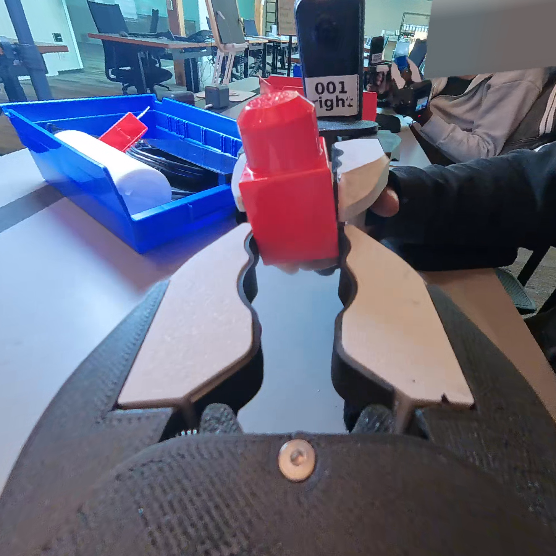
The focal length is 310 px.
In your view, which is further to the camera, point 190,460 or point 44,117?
point 44,117

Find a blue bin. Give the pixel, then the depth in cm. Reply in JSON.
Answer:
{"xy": [178, 220], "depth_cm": 34.1}

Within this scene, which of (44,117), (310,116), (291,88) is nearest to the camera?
(310,116)

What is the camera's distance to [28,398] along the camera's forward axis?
22.4 cm

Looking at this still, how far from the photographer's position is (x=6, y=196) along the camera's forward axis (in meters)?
0.427

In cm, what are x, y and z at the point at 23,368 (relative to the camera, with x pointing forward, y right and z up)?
(24.0, -17.8, -6.1)

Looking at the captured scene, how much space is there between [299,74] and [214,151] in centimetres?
98.1

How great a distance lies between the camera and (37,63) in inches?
22.15

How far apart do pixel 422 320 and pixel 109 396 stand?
0.243 feet

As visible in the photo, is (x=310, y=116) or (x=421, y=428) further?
(x=310, y=116)

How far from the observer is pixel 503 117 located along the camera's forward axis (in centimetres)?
81.0

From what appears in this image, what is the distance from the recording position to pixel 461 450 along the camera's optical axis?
0.056m

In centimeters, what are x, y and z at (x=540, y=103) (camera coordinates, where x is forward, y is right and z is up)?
(76.9, 74.5, 49.5)

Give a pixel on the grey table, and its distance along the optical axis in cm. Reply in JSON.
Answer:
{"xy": [12, 319], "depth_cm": 27.3}

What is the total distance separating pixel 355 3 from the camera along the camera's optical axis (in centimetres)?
16.9

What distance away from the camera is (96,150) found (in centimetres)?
37.4

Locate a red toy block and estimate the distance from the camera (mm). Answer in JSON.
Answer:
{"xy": [290, 208], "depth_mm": 108}

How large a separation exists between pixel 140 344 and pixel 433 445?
66mm

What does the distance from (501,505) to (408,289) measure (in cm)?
5.3

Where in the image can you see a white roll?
(111, 168)

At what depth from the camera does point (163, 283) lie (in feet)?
0.313
